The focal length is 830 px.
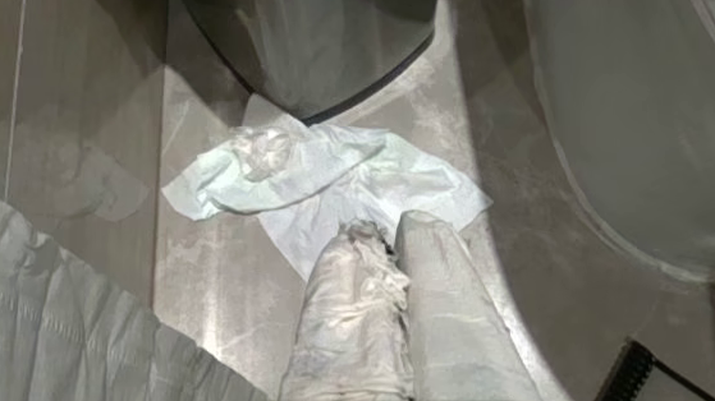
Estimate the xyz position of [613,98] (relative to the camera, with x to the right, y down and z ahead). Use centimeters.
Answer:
(17.5, -6.8, 58.9)

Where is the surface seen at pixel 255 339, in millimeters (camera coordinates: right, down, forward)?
(-85, 116, 675)

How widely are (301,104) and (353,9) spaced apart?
120 millimetres

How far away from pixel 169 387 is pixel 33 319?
147 mm

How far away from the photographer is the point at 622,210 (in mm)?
666

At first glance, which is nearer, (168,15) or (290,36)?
(290,36)

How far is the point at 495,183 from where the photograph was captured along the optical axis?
715 millimetres

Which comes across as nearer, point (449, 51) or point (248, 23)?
point (248, 23)

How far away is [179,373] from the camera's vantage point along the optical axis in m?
0.380

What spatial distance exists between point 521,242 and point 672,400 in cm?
17.3

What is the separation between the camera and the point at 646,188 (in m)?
0.618

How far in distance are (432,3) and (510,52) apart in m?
0.115

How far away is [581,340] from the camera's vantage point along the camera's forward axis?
0.668 metres

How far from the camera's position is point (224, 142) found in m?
0.726

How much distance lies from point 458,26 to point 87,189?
37.5 centimetres

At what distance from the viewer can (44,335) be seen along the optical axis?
0.238 m

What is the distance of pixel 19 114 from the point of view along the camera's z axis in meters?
0.452

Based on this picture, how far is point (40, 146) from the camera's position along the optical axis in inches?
18.94

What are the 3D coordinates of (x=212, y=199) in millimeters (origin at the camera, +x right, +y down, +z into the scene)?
(-125, 1, 712)

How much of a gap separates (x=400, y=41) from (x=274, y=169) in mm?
149
